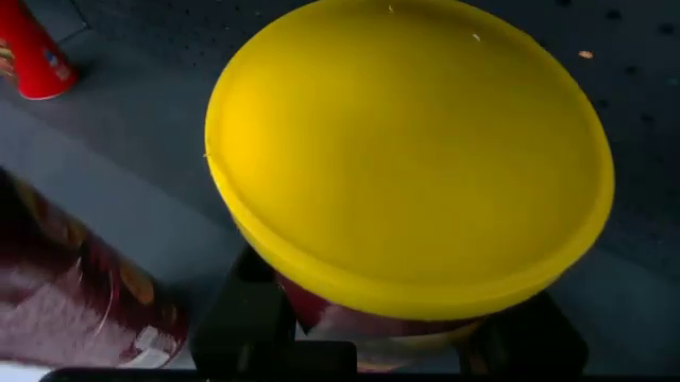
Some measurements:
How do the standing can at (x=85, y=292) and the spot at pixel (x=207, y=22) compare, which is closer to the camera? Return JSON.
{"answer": "standing can at (x=85, y=292)"}
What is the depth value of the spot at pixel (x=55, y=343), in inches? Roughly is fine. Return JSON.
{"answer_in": 6}
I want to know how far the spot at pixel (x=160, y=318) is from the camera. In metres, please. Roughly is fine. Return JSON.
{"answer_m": 0.22}
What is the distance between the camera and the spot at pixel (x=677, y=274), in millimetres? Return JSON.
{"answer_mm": 283}
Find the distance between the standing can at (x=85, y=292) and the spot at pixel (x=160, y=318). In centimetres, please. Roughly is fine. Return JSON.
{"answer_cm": 7}
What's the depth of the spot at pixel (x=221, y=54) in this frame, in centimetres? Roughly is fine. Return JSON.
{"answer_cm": 40}
